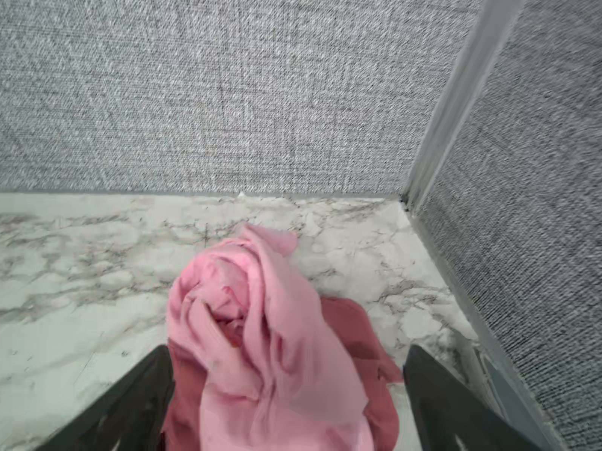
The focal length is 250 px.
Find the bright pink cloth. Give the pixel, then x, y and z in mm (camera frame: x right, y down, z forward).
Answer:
(276, 390), at (-18, 110, 183)

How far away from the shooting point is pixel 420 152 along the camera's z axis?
531 mm

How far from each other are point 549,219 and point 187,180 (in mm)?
582

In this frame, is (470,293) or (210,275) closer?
(210,275)

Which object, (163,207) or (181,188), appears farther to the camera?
(181,188)

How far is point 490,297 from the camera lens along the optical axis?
0.41 m

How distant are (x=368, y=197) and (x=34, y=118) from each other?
24.76 inches

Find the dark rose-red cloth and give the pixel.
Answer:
(350,331)

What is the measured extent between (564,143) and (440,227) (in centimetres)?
23.3

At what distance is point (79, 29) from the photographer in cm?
34.3

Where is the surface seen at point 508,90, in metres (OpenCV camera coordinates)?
(0.303, -0.186, 0.376)

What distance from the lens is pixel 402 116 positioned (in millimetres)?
480

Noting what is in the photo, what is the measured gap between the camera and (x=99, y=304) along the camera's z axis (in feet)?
1.06

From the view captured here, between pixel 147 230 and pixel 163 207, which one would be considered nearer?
pixel 147 230

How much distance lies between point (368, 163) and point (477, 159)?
0.18m

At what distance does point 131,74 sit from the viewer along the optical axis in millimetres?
388

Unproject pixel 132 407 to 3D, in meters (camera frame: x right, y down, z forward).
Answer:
(-0.048, 0.048, 0.072)

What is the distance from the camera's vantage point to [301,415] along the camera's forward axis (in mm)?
177

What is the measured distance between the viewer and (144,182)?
0.50 metres
